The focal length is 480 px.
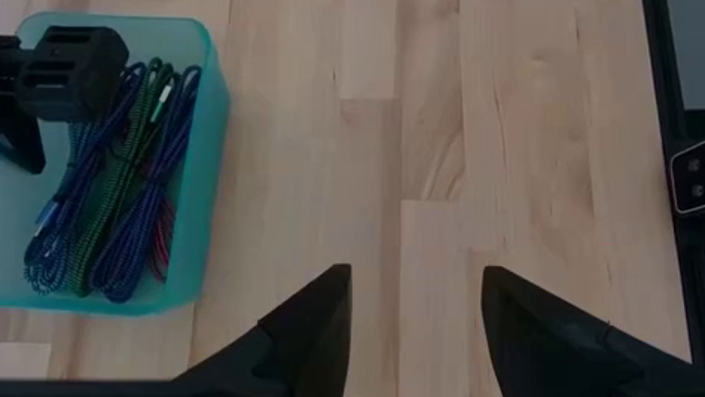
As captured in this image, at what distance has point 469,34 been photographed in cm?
38.0

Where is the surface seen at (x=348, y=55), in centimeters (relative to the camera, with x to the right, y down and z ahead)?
(-0.2, -11.1, 37.8)

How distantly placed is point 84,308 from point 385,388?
20.0 cm

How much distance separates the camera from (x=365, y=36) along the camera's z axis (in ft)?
1.25

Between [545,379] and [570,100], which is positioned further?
[570,100]

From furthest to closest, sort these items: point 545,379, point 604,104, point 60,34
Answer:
point 604,104, point 60,34, point 545,379

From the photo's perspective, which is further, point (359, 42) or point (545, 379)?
point (359, 42)

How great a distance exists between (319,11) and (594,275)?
0.29 meters

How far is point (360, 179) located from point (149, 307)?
0.534ft

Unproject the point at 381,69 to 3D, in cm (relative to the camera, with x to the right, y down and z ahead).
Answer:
(2.3, -10.0, 37.4)

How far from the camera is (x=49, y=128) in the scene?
14.06 inches

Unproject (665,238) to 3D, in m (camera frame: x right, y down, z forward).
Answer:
(0.227, 0.029, 0.334)

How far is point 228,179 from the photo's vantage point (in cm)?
35.4

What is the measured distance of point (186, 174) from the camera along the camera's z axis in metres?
0.33

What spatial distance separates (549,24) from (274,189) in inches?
10.05

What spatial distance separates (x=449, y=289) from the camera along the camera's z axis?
0.33 meters

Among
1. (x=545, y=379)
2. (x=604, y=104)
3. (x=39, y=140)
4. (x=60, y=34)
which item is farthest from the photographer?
(x=604, y=104)

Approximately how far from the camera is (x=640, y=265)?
1.081 ft

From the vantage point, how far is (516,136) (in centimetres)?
35.7

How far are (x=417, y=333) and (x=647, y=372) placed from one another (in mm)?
272

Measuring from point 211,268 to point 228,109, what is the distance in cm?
11.9

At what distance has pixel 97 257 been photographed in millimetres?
315

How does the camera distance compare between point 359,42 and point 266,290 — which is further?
point 359,42
